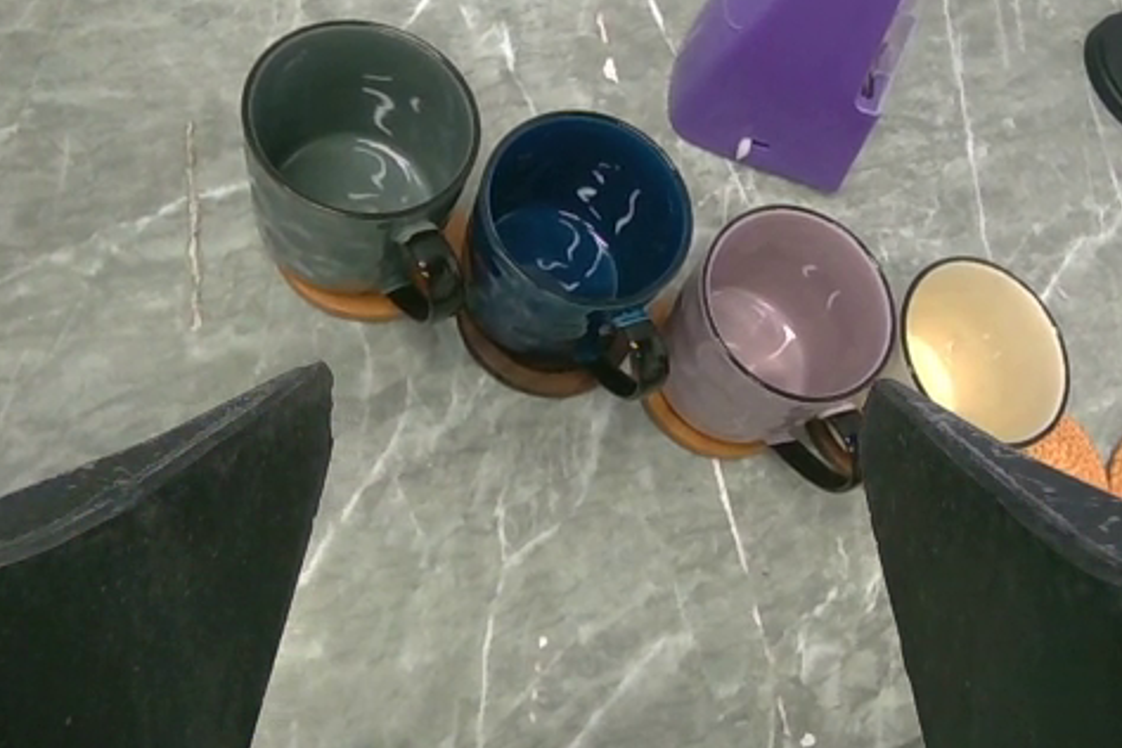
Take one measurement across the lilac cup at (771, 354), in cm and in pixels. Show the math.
Real span ≈ 10.7 cm
Edge pixels: (736, 440), (827, 222)
Apparent span = √((827 − 736)² + (440 − 222)²) = 236 px
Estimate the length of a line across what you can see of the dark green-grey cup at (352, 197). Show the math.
Real span ≈ 11.6 cm
Edge pixels: (342, 295), (371, 25)
Apparent span = √((371 − 342)² + (295 − 25)²) = 272 px
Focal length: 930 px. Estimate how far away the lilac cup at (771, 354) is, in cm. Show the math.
Depth = focal length × real span ÷ apparent span = 930 × 10.7 ÷ 236 = 42.2 cm
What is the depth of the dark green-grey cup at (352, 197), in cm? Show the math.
Depth = focal length × real span ÷ apparent span = 930 × 11.6 ÷ 272 = 39.7 cm
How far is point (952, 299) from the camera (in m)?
0.44
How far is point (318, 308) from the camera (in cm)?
42.0
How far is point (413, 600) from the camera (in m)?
0.38
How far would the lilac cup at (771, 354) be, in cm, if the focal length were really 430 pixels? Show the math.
Depth = focal length × real span ÷ apparent span = 430 × 10.7 ÷ 236 = 19.5 cm
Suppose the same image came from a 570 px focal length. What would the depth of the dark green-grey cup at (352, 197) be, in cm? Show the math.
Depth = focal length × real span ÷ apparent span = 570 × 11.6 ÷ 272 = 24.3 cm
